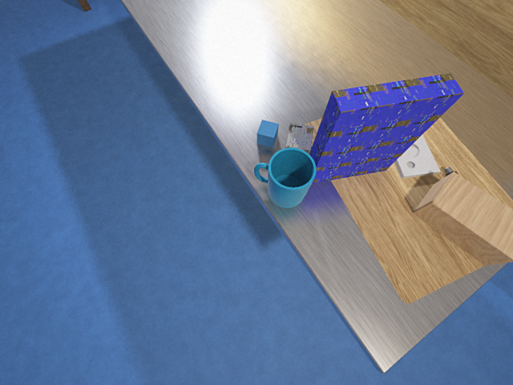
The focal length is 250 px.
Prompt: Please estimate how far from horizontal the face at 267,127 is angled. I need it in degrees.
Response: 0

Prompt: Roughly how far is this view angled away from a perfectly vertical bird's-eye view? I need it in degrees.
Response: 23

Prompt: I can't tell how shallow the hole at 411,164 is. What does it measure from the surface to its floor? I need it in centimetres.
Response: 0.6

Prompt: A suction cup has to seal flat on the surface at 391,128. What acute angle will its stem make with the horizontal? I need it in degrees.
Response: 0

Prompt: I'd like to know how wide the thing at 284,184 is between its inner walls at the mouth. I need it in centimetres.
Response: 7.2

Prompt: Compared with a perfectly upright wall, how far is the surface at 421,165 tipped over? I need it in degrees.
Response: 90

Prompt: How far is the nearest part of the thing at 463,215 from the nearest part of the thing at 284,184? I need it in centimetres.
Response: 21.0

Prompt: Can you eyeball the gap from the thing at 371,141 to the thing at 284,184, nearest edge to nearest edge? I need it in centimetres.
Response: 0.9

